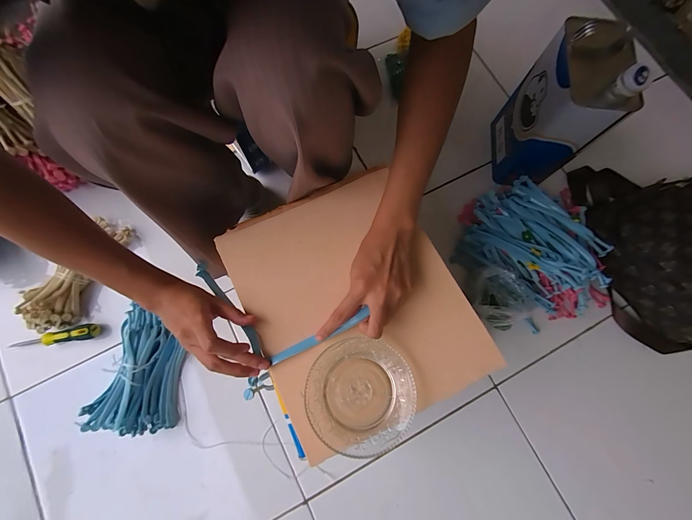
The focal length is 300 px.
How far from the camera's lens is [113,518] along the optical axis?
0.48 m

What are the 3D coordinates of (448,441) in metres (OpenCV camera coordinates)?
(0.195, 0.344, 0.575)

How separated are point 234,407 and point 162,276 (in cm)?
32.4

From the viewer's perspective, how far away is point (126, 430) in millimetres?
486

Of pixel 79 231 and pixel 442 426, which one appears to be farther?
pixel 442 426

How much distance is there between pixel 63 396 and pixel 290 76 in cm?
68.5

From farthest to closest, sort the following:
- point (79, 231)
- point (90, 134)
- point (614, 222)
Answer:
1. point (614, 222)
2. point (79, 231)
3. point (90, 134)

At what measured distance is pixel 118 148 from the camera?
243mm

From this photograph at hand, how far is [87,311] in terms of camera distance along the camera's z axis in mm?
573

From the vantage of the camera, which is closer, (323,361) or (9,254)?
(323,361)

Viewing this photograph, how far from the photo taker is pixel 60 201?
298mm

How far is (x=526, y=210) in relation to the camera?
56.0 cm

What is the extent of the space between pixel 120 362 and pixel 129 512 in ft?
0.78

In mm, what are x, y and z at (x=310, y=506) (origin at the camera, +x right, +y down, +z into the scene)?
(-61, 426, 522)

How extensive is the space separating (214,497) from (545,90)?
2.870ft

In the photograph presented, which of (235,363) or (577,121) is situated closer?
(235,363)

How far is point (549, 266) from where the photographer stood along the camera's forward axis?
51.3 centimetres

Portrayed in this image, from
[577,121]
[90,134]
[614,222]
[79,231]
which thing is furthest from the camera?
[614,222]

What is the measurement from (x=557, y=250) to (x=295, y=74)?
51.4cm

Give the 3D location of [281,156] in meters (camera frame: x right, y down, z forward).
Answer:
(-0.069, -0.110, 0.324)

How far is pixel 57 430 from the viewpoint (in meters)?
0.53

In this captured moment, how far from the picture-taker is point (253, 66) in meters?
0.22

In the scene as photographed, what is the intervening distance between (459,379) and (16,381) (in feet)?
2.44
